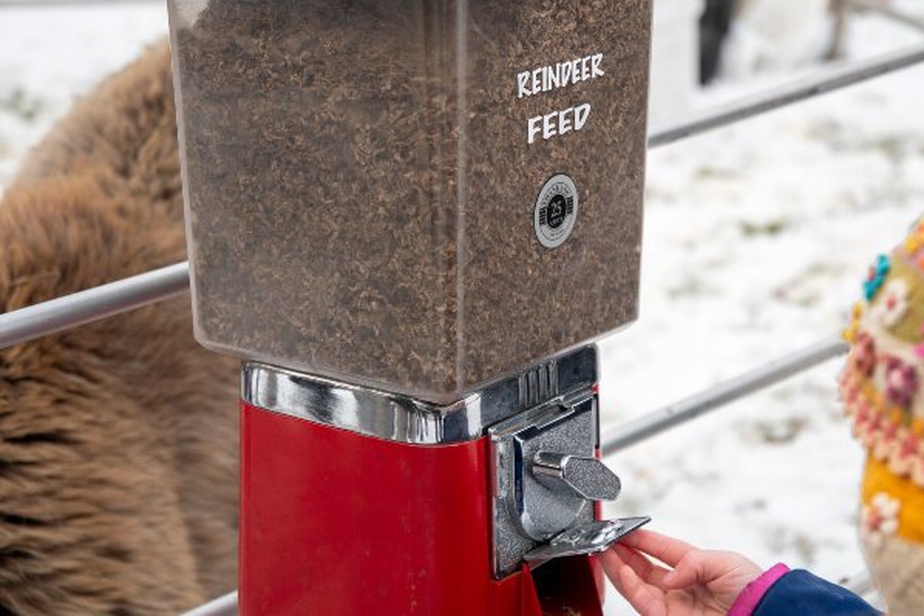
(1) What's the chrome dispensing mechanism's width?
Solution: Close to 0.10 m.
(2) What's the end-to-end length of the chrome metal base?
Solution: That's around 0.20 m.
